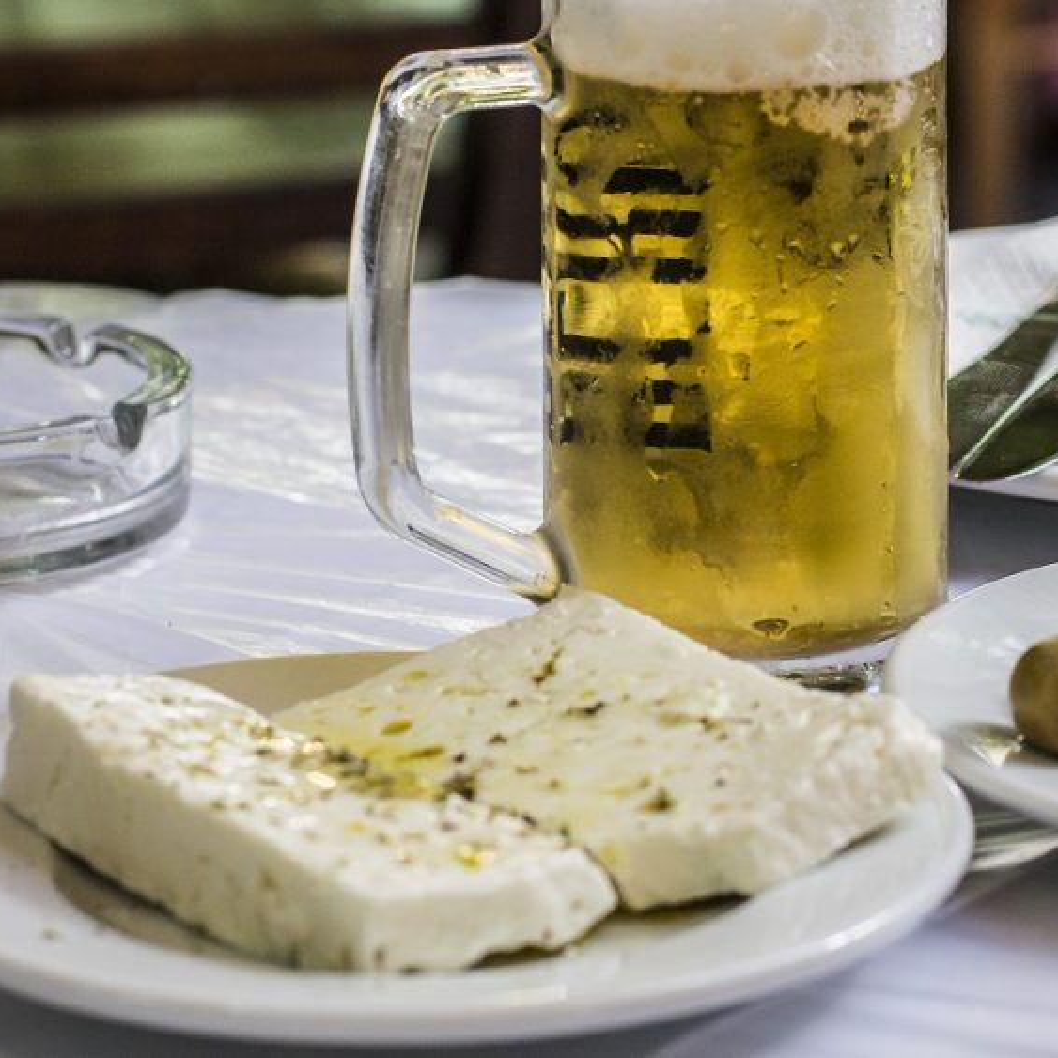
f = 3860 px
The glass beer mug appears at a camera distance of 85.2 cm.
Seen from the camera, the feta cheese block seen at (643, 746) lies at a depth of 76.2 cm.
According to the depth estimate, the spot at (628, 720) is 77.3 cm from the camera.
